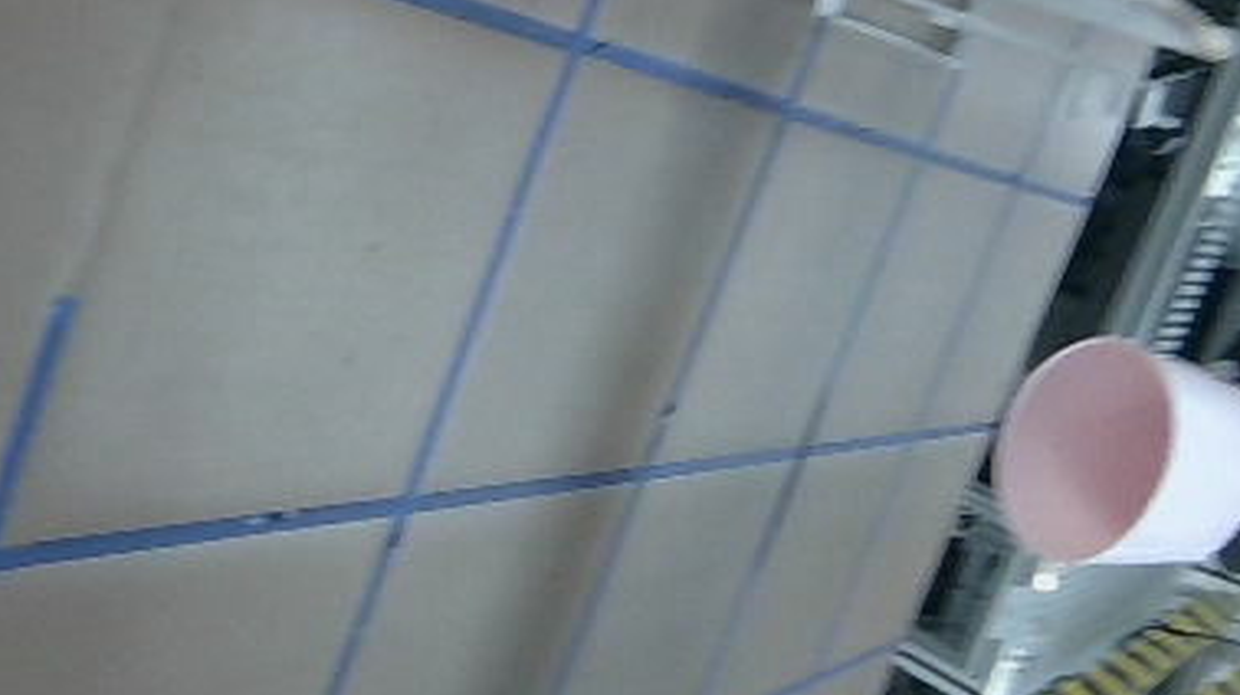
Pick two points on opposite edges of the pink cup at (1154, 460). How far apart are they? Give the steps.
True size ≈ 6.9 cm
Edge pixels: (1154, 355), (1154, 562)
Size in the image = 562 − 355 = 207 px
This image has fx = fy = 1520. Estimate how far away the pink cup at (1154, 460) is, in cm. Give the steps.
Distance from the camera = focal length × true size / size in the image = 1520 × 6.9 / 207 = 50.7 cm
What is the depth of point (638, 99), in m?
0.79
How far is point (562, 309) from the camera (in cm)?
80.3
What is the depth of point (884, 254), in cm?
113.0
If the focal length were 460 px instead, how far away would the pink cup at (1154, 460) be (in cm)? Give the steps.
Distance from the camera = focal length × true size / size in the image = 460 × 6.9 / 207 = 15.3 cm
